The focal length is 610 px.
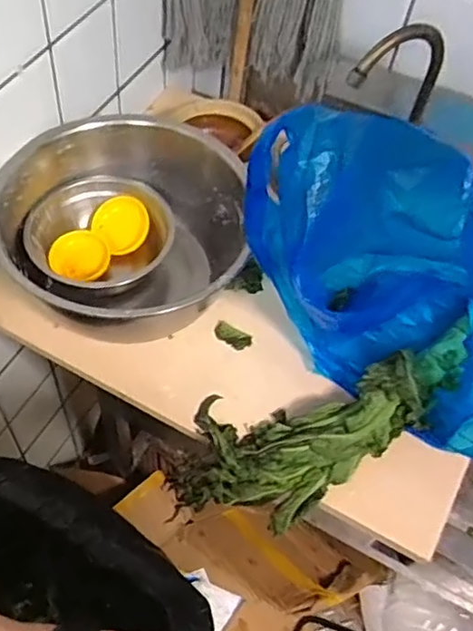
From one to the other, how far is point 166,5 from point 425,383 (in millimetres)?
701

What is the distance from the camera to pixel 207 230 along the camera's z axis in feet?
3.12

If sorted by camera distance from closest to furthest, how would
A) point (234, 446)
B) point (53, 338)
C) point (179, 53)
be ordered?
1. point (234, 446)
2. point (53, 338)
3. point (179, 53)

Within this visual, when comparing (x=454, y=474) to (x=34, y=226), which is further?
(x=34, y=226)

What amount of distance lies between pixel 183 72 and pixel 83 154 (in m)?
0.36

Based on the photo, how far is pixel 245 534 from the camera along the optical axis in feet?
4.39

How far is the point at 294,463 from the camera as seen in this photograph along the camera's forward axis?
74.7 cm

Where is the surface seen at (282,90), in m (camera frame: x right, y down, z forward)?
(0.070, -0.369, 1.095)

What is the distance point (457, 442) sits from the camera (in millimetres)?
790

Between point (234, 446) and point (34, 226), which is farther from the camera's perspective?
point (34, 226)

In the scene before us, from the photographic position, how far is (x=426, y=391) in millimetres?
811

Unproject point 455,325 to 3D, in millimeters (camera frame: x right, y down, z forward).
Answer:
(293, 20, 878)

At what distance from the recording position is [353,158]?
0.67 m

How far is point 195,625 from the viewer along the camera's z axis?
721 millimetres

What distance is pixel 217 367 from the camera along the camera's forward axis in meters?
0.86

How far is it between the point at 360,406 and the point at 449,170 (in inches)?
11.49

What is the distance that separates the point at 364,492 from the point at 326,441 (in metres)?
0.08

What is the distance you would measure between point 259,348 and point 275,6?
531mm

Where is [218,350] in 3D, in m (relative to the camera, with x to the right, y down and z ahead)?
(-0.027, 0.052, 0.868)

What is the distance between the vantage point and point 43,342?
33.11 inches

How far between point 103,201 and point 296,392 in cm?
40.7

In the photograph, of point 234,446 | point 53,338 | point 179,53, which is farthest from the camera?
point 179,53

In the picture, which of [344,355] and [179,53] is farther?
[179,53]
